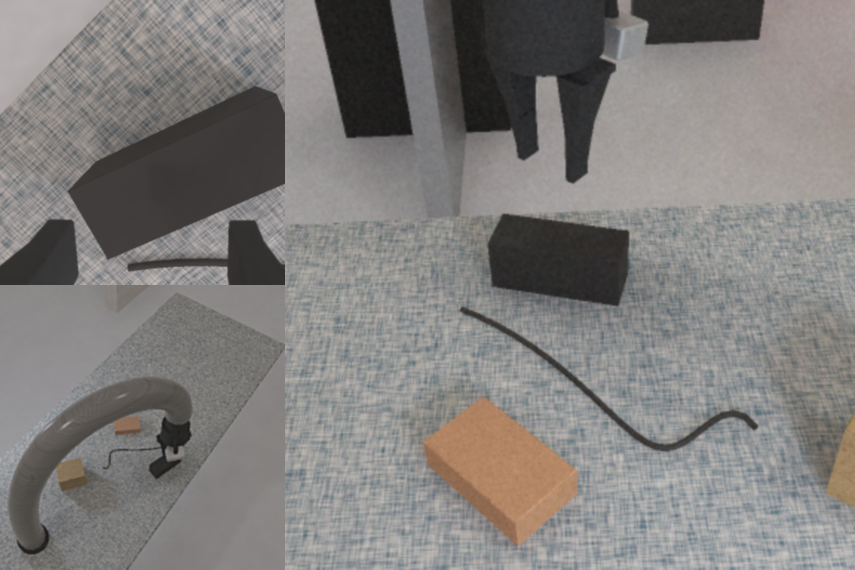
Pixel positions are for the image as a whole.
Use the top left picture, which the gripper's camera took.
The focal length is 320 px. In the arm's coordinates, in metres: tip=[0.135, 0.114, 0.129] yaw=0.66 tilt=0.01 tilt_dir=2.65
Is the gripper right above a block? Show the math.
Block: at (189, 171)
Going straight down, the gripper lands at: (167, 171)
Offset right in the image ≈ 0.010 m
Offset up in the image ≈ 0.000 m
Image right, in the arm's axes = (cos(yaw), sin(yaw)) = (cos(0.66), sin(0.66)) = (0.790, 0.613)
Image up, in the arm's axes = (-sin(yaw), cos(yaw)) = (-0.613, 0.790)
Move = offset right × image right + offset up × image up = 0.010 × (0.790, 0.613) + 0.000 × (-0.613, 0.790) = (0.008, 0.006) m
New position = tip + move = (0.135, 0.114) + (0.008, 0.006) = (0.143, 0.120) m
Length of the move = √(0.008² + 0.006²) = 0.010 m
Lined up (within 0.02 m)? 0.010 < 0.02, so yes
